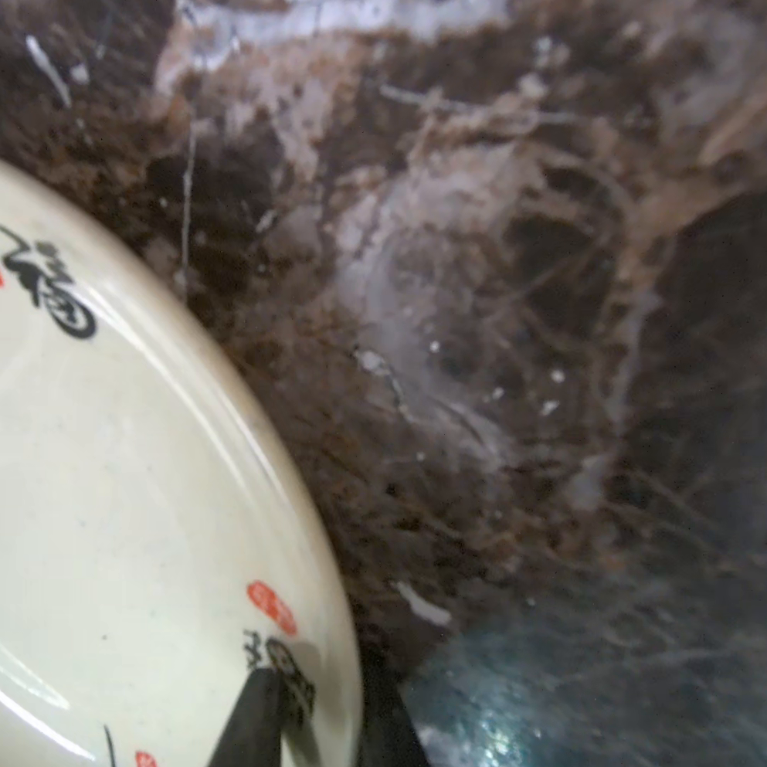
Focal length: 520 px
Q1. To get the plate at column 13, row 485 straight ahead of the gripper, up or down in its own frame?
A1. up

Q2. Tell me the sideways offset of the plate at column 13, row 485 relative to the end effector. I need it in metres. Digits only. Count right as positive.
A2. -0.063

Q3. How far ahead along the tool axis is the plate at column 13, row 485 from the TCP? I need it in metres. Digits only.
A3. 0.028

